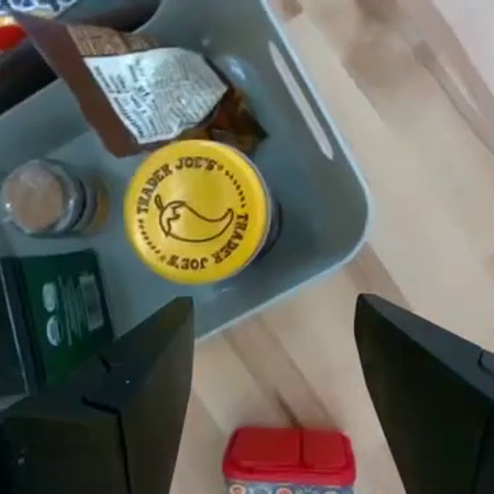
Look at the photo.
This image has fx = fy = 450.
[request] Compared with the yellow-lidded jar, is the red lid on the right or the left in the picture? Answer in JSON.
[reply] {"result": "right"}
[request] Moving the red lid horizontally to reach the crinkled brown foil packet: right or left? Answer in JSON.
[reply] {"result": "left"}
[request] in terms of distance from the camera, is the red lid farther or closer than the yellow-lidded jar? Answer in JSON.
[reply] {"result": "farther"}
